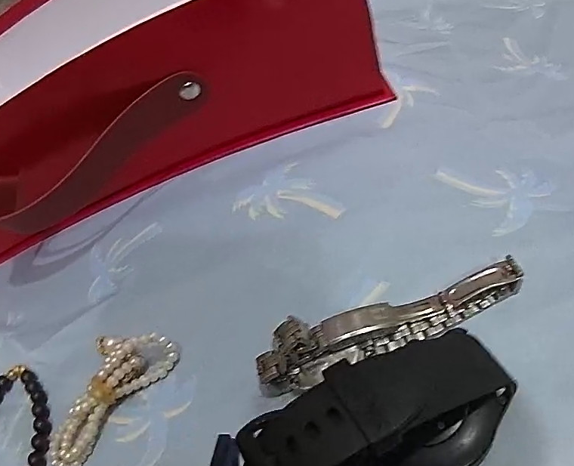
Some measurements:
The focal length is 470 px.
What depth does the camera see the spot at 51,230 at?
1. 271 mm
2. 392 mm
1
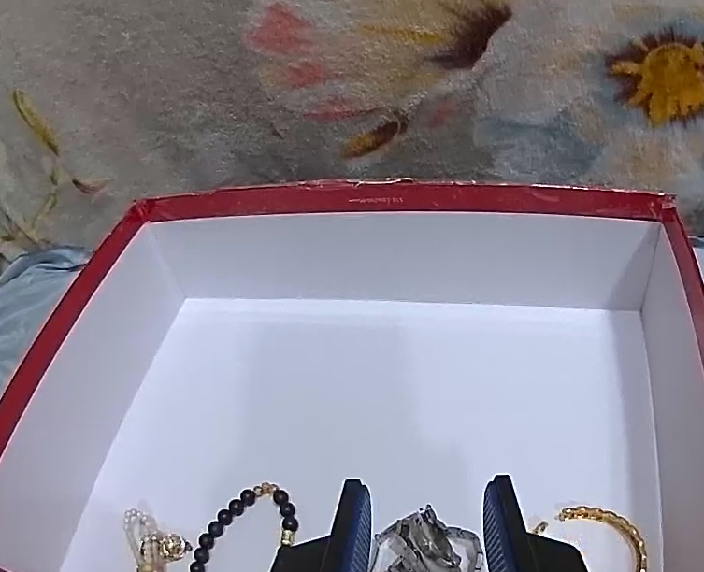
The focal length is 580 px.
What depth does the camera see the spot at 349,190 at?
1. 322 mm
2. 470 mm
1
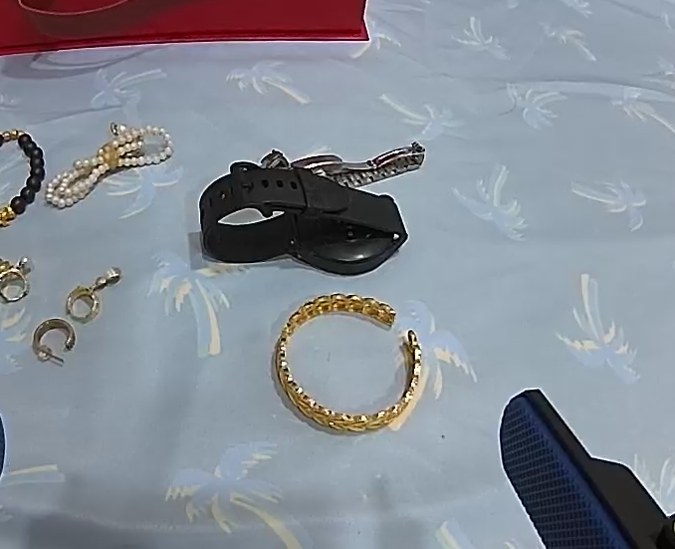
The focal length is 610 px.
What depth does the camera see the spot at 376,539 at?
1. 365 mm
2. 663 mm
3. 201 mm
3
